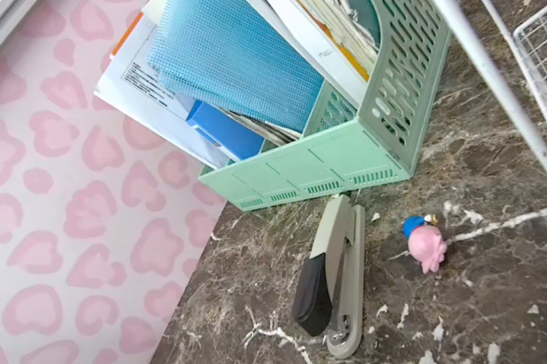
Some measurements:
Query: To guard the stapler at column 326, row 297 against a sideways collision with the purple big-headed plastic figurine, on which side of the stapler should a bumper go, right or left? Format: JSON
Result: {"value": "right"}
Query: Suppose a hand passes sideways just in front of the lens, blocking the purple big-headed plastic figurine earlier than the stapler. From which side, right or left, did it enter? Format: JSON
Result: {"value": "right"}
